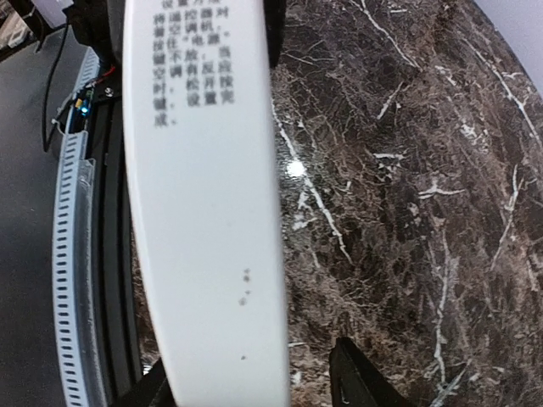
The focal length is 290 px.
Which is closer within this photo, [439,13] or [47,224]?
[47,224]

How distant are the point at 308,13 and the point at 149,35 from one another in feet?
1.565

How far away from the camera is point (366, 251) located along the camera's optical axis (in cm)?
29.5

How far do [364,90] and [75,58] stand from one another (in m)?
0.511

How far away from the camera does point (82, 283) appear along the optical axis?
301 mm

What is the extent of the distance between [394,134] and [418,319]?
0.223m

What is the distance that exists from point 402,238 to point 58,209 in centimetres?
43.7

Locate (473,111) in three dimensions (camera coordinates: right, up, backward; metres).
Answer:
(0.311, 0.138, -0.340)

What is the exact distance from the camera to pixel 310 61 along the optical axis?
37.6cm

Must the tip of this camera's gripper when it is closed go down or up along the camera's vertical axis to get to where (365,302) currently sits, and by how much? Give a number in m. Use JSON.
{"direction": "down", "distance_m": 0.050}

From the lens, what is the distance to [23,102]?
40.7 centimetres

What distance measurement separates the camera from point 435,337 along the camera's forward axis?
0.853 feet

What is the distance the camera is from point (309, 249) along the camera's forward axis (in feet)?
0.986

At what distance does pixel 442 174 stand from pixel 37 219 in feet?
1.806

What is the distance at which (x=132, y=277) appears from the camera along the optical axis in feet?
0.991

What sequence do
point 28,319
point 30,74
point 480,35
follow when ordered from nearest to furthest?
point 28,319 → point 480,35 → point 30,74

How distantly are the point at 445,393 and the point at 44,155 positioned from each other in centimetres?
63.6

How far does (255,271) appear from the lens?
5.2 cm

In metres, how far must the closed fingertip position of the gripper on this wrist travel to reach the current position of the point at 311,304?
0.202

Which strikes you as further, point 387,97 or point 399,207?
point 387,97

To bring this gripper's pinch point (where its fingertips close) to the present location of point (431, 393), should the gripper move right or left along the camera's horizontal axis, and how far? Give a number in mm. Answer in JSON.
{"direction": "right", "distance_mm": 42}

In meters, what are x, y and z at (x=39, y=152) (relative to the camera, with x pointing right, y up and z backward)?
(-0.358, 0.083, -0.365)

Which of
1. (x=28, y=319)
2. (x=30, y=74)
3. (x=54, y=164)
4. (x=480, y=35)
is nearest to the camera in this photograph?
(x=28, y=319)

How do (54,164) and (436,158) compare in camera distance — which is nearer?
(436,158)

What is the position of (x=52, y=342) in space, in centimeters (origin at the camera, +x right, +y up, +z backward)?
(-27.4, -17.9, -27.9)

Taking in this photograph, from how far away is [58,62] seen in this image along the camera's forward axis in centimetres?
43.0

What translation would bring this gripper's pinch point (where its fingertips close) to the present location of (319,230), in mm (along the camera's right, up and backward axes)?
(59, 24, -212)
